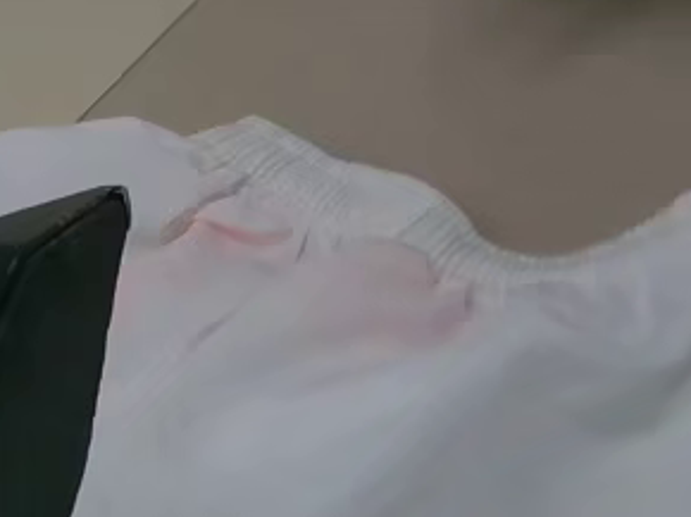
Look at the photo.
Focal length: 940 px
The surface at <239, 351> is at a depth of 11.0 in.
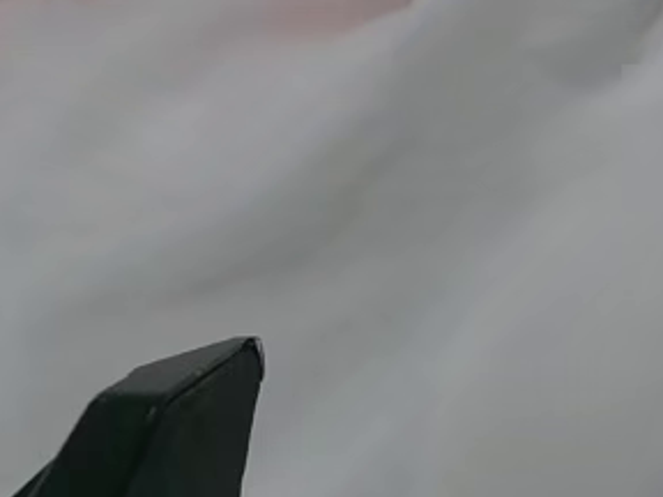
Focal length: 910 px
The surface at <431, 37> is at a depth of 8.5 in.
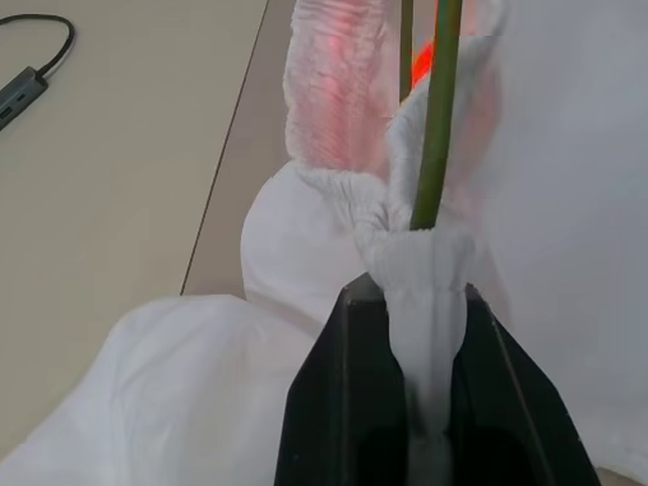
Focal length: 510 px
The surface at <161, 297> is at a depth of 11.5 in.
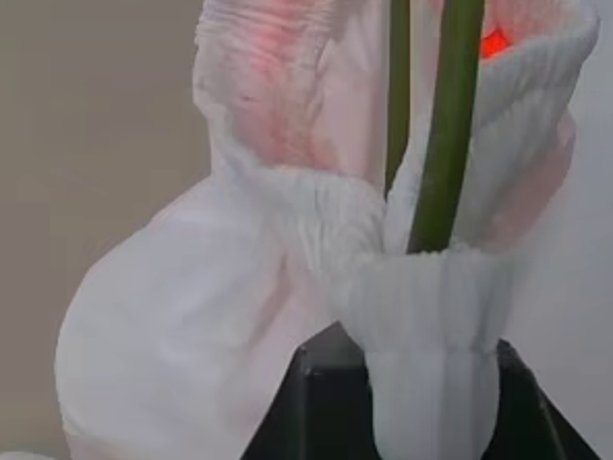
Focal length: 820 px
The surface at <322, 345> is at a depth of 2.9 in.
